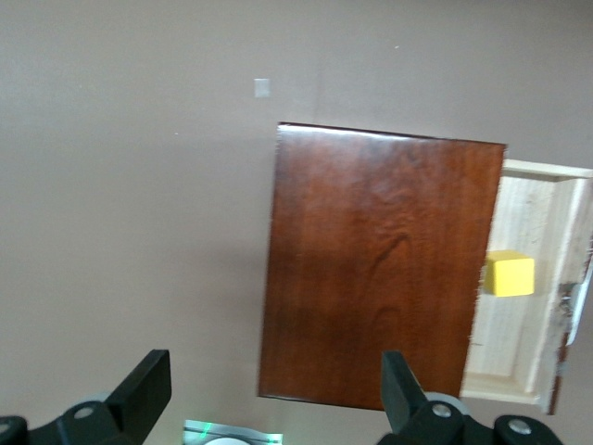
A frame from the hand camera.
At what distance from the camera does the point at (113,257) appear? Answer in cm. Answer in JSON. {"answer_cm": 65.7}
What's the range from the camera to the point at (313,411)? Answer in cm. Answer in JSON. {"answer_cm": 68.5}
depth check: the point at (47,314) vs the point at (573,100), which is farther
Answer in JSON. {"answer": "point at (47,314)"}
What's farther from the viewpoint: the point at (220,300) or the point at (522,268)? Answer in JSON. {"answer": "point at (220,300)"}
What's the range from the camera to the point at (335,31)? Answer in cm. Answer in JSON. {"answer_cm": 58.0}
Find the distance between the point at (47,314) and the point at (313,411). Answer in cm. Answer in JSON. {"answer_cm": 54.2}
what's the real distance the point at (522,268) to the point at (220,300)
Answer in cm. Answer in JSON. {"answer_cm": 48.3}
